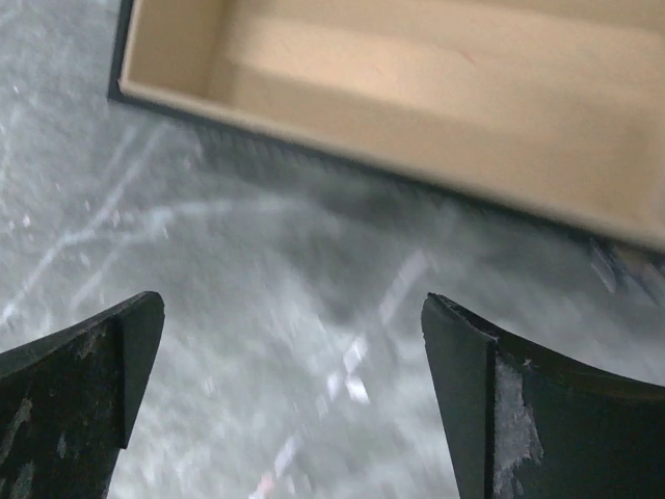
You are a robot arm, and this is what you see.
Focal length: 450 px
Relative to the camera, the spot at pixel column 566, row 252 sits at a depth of 15.7 cm.
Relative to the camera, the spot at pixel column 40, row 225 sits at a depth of 24.2 cm.
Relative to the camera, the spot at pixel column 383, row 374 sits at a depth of 18.5 cm.
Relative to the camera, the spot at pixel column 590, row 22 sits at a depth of 14.1 cm.
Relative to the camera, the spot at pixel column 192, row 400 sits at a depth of 22.1 cm.
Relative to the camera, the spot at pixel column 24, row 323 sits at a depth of 25.7 cm.
